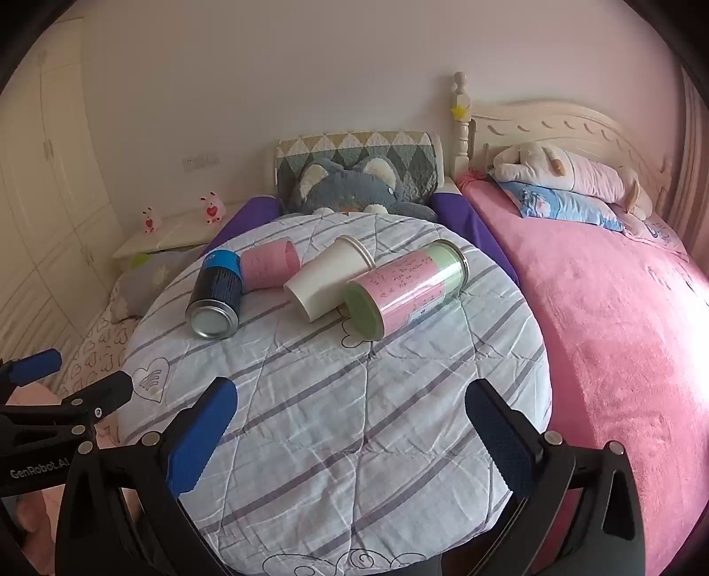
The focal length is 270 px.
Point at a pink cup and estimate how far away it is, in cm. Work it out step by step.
Pixel: (269, 265)
Edges: (266, 243), (274, 287)
Size in pixels = sqrt((274 - 266)**2 + (287 - 243)**2) = 45 px
Physical size ~ 5.9 cm
Distance from the camera = focal length * physical size / size in pixels = 270 * 5.9 / 45 = 35.4 cm
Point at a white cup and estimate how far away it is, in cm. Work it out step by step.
Pixel: (316, 290)
Edges: (297, 307), (364, 246)
Size in pixels = sqrt((364 - 297)**2 + (307 - 246)**2) = 91 px
Physical size ~ 10.1 cm
Distance from the camera = focal length * physical size / size in pixels = 270 * 10.1 / 91 = 30.0 cm
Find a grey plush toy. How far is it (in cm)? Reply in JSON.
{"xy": [328, 188], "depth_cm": 94.0}
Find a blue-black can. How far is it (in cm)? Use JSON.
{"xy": [212, 310], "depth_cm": 27.3}
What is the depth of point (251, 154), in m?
1.17
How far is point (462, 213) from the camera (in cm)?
82.5
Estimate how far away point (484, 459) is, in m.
0.18
